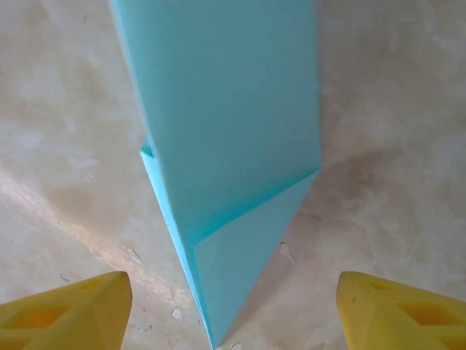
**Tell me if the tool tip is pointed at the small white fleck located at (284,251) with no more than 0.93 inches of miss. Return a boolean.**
False

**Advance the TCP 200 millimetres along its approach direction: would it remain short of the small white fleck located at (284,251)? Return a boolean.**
False

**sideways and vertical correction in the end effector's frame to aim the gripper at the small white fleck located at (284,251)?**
Right: 1.3 inches and down: 1.9 inches

